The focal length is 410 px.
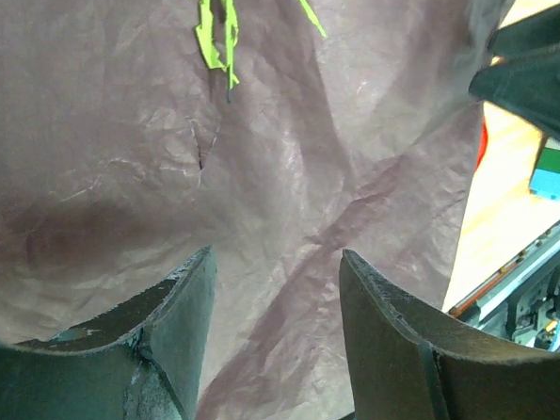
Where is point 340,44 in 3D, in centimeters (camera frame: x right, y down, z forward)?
(2.9, -8.0, 19.7)

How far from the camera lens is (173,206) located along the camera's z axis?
0.164 meters

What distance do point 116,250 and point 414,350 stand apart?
120mm

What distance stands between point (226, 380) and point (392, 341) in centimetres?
13.8

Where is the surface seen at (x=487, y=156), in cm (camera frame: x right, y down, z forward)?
(16.0, -4.1, 31.2)

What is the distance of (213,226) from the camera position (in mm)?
177

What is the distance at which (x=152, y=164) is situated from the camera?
155 mm

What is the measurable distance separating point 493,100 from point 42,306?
8.12 inches

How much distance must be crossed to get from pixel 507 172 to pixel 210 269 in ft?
0.991

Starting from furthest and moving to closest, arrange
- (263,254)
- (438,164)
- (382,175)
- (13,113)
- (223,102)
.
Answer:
(438,164), (382,175), (263,254), (223,102), (13,113)

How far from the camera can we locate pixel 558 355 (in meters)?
0.039

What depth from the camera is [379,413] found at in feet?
0.292

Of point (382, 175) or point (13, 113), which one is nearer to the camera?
point (13, 113)

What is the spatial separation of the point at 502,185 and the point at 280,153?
23.7 centimetres

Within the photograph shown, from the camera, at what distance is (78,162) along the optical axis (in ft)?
0.458

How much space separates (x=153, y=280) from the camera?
0.540 feet

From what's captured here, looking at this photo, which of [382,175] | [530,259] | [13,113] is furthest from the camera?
[530,259]

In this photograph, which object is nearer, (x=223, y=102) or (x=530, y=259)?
(x=223, y=102)

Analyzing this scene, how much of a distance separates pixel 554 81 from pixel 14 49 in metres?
0.201

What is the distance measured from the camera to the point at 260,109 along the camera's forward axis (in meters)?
0.180

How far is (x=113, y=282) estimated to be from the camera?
0.154 meters

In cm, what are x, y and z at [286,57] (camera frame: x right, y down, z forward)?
(0.3, -6.9, 18.3)

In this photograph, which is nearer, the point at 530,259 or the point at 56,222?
the point at 56,222
